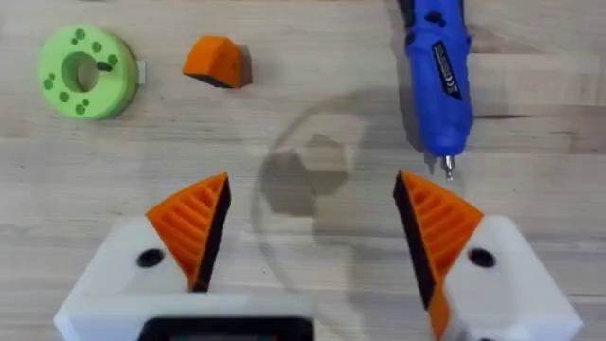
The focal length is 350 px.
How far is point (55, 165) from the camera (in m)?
0.356
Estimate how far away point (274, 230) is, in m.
0.351
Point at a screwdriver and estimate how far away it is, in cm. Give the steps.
Position in the image: (438, 39)
Endpoints: (413, 92), (467, 84)
Apparent size = sqrt((467 - 413)^2 + (92 - 84)^2) = 55 px
True size: about 4.4 cm
Depth = focal length * true size / apparent size = 350 * 4.4 / 55 = 28.0 cm
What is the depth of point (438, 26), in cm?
28.5
